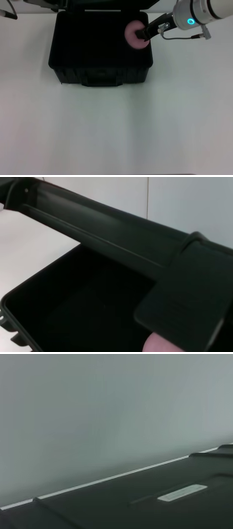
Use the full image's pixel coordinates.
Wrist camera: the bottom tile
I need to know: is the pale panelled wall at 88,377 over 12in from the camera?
yep
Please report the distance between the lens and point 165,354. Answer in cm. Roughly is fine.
Point 165,354 sits about 46cm away.
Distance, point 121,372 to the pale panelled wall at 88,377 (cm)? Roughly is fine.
Around 3cm, point to point.
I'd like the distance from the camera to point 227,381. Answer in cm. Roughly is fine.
It's about 53cm away.
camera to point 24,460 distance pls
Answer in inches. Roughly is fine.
The camera is 19in from point 24,460.
